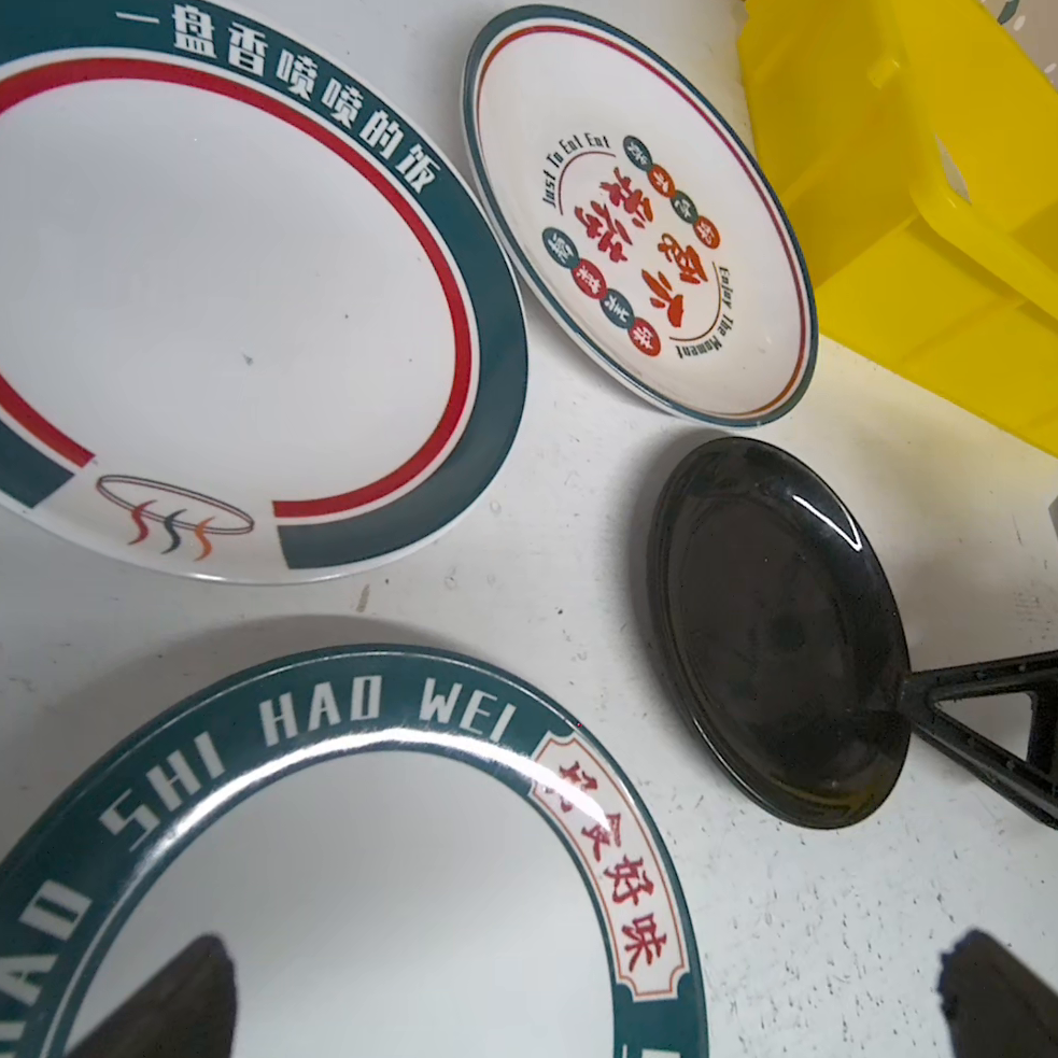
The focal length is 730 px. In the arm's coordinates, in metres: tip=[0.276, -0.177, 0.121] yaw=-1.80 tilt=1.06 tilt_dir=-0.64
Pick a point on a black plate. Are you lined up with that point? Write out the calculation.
Black plate: pixel (778, 630)
Where the gripper would land if lowered straight down: (320, 962)
Error right in the picture ≈ 0.173 m
Error up in the picture ≈ 0.113 m
Picture right, in the arm's axes = (cos(yaw), sin(yaw)) = (cos(-1.80), sin(-1.80)) = (-0.227, -0.974)
Picture up, in the arm's axes = (-sin(yaw), cos(yaw)) = (0.974, -0.227)
Move = error right × picture right + error up × picture up = 0.173 × (-0.227, -0.974) + 0.113 × (0.974, -0.227) = (0.071, -0.194) m
Goal = tip + move = (0.276, -0.177) + (0.071, -0.194) = (0.347, -0.371) m
Distance to move = √(0.071² + (-0.194)²) = 0.207 m
Lined up (within 0.02 m)? 0.207 ≥ 0.02, so no
